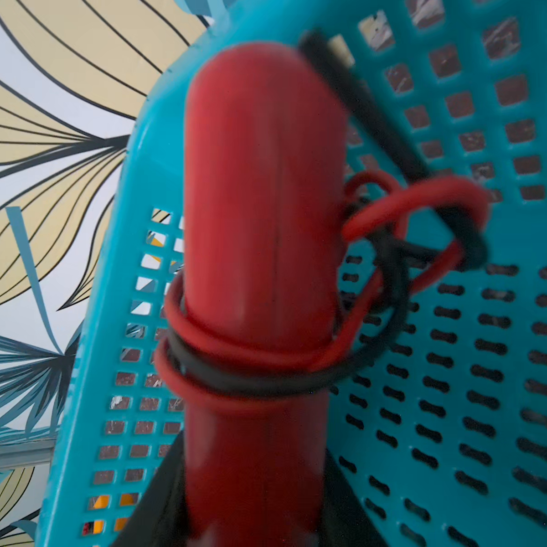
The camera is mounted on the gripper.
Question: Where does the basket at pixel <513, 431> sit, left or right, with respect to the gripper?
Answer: right

